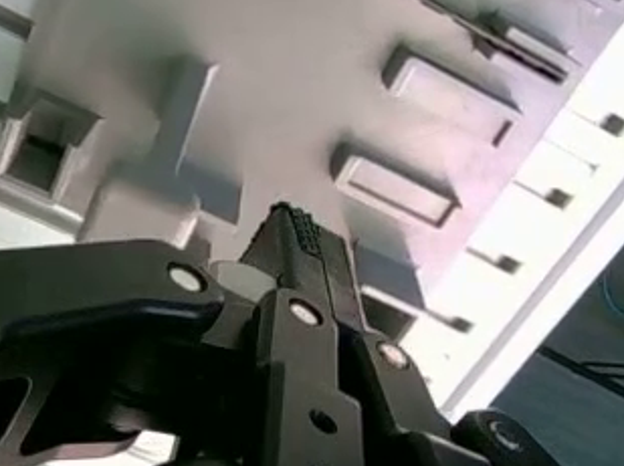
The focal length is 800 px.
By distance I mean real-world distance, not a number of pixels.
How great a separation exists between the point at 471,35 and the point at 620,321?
3.863 feet

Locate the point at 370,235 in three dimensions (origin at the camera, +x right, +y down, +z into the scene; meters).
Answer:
(0.027, 0.002, 0.382)

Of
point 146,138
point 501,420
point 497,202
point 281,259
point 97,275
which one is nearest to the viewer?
point 97,275

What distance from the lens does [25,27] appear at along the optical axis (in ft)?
1.115

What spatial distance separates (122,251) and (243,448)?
37 millimetres

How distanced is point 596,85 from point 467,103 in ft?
0.199

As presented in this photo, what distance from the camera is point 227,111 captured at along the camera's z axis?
353mm

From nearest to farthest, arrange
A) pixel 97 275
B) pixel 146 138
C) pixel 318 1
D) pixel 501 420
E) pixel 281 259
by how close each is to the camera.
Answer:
pixel 97 275 < pixel 501 420 < pixel 281 259 < pixel 318 1 < pixel 146 138

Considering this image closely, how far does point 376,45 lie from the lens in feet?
1.127

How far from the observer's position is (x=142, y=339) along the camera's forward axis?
10.8 centimetres

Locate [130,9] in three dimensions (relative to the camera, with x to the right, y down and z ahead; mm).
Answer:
(-75, -92, 333)

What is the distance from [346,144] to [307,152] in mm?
17

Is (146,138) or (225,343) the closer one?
(225,343)

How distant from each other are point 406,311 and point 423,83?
0.097m

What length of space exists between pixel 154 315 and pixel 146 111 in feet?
0.848

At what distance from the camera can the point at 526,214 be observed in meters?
0.389

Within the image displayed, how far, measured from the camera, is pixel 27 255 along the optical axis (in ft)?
0.338

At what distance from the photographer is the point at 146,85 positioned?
34.6cm

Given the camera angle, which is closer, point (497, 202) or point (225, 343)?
point (225, 343)

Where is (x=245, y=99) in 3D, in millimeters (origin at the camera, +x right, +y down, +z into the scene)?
(-29, -57, 351)

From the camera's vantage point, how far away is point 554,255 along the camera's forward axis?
0.399 meters

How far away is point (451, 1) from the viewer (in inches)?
13.31

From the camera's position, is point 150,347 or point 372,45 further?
point 372,45
